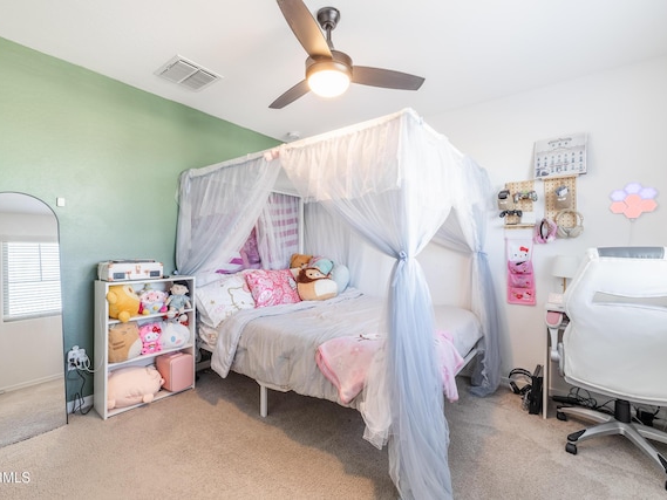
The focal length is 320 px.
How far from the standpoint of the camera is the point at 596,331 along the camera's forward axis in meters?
1.95

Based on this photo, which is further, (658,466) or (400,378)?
(658,466)

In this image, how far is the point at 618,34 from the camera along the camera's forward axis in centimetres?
229

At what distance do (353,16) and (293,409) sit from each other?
2.83 metres

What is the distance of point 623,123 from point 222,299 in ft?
12.1

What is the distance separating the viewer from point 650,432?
209 cm

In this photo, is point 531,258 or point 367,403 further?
point 531,258

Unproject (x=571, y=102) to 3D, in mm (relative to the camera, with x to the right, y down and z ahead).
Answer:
(2057, -1279, 2868)

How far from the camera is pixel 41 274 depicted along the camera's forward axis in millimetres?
2331

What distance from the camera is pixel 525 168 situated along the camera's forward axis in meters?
3.08

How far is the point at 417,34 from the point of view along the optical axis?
2228mm

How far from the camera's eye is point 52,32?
7.04 feet

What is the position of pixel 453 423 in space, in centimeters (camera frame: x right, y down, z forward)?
(88, 128, 240)

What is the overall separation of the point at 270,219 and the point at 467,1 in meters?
2.57

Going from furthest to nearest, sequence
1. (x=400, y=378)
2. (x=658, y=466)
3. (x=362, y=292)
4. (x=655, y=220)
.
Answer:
(x=362, y=292)
(x=655, y=220)
(x=658, y=466)
(x=400, y=378)

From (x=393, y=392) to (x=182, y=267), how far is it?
2389mm

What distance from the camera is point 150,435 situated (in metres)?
2.17

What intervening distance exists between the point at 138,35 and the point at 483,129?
3069 mm

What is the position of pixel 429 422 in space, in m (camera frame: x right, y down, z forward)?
(0.47, 0.86, 1.62)

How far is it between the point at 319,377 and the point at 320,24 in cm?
221

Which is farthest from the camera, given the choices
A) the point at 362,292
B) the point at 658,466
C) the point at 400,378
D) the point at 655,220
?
the point at 362,292

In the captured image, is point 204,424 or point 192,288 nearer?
point 204,424

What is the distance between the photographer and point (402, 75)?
1.97m
